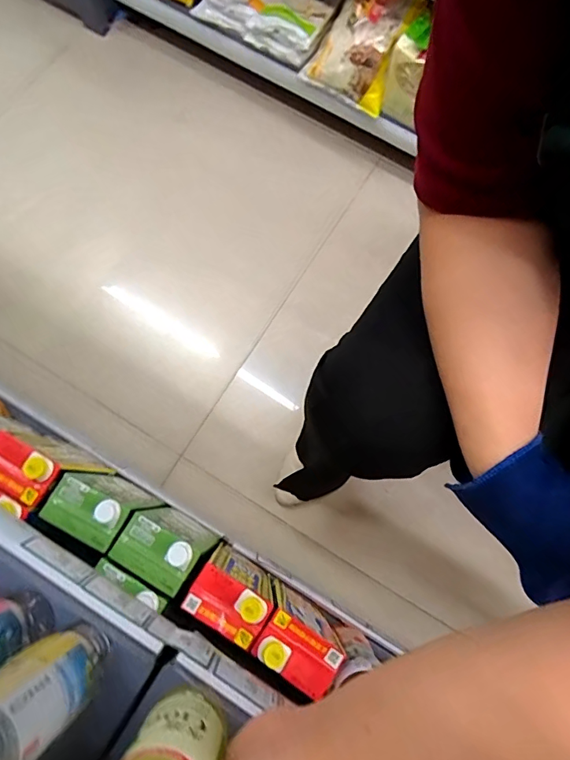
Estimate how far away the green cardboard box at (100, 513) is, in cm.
61.3
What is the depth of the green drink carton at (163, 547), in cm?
59.0
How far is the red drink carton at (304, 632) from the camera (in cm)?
57.7
